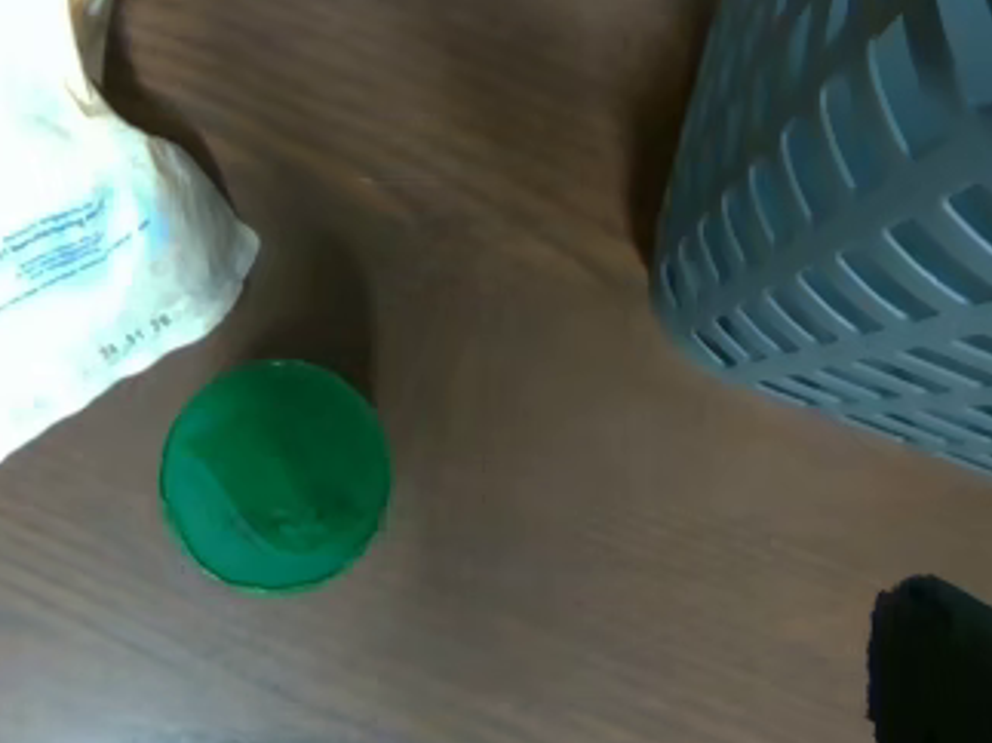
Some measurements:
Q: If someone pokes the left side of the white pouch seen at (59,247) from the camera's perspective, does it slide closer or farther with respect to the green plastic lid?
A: closer
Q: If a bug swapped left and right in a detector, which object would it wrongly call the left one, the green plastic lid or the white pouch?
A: the green plastic lid
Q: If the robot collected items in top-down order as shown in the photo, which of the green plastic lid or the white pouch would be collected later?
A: the green plastic lid
